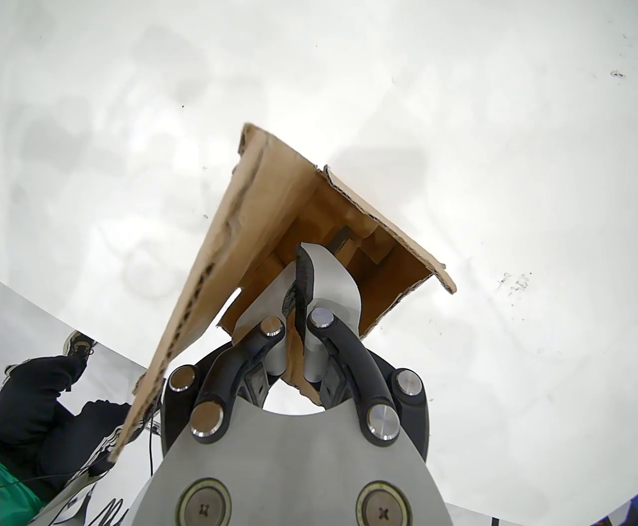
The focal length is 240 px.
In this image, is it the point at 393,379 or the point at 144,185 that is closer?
the point at 393,379

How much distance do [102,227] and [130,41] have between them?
17.1 cm

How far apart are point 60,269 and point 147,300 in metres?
0.117

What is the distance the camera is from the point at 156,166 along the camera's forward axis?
0.691 ft

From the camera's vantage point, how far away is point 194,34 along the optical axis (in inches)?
6.73

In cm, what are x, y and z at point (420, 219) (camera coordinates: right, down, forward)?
(9.4, -2.9, 19.0)

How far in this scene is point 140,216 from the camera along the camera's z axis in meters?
0.229

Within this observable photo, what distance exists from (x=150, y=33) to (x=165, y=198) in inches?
5.19

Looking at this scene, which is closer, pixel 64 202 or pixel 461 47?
pixel 461 47

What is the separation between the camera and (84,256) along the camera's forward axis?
0.834 ft

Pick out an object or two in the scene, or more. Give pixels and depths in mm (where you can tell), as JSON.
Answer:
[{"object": "carton", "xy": [269, 208]}, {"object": "white table", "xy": [499, 150], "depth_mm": 165}]

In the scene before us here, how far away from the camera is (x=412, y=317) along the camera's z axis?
21.7 cm

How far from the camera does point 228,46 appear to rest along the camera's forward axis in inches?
6.74

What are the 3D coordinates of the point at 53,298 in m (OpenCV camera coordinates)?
(-0.309, 0.053, 0.282)

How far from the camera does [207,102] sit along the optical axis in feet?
0.612

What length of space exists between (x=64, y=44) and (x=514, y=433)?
59.0cm

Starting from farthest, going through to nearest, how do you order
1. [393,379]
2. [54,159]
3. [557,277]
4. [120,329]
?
[120,329] → [54,159] → [557,277] → [393,379]

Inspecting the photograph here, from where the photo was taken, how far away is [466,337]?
8.46 inches
